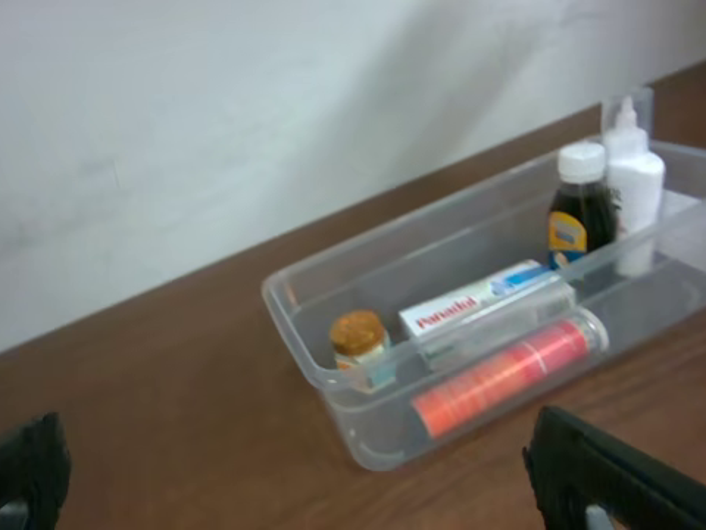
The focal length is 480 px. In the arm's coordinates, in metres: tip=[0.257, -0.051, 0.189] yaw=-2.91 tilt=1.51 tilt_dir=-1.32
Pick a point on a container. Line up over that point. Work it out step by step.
Container: at (475, 233)
Going straight down, the gripper lands: below the image
Error right in the image: about 0.112 m
Error up in the image: about 0.293 m
Image right, in the arm's axes = (cos(yaw), sin(yaw)) = (cos(-2.91), sin(-2.91)) = (-0.973, -0.230)
Image up, in the arm's axes = (-sin(yaw), cos(yaw)) = (0.230, -0.973)
Move = error right * image right + error up * image up = 0.112 * (-0.973, -0.230) + 0.293 * (0.230, -0.973) = (-0.042, -0.311) m
Goal = tip + move = (0.257, -0.051) + (-0.042, -0.311) = (0.215, -0.362) m
Length of the move = sqrt((-0.042)^2 + (-0.311)^2) = 0.314 m
Lined up already (within 0.02 m)? 0.314 >= 0.02, so no
